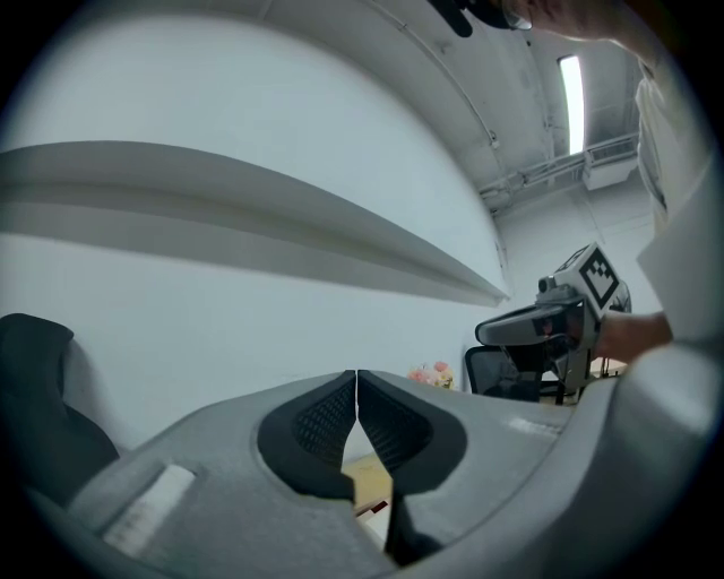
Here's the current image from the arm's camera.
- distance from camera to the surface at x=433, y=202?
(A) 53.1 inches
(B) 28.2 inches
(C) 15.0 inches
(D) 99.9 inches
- B
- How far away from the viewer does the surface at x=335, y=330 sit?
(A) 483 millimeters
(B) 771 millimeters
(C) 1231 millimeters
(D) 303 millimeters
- A
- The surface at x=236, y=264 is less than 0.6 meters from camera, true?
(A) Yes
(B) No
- A
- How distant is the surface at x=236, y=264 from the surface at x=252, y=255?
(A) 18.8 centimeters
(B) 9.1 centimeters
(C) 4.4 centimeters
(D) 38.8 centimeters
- C
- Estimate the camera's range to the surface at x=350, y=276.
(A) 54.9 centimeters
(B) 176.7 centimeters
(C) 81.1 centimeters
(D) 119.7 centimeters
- A
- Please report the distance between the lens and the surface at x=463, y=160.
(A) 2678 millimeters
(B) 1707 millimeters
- B
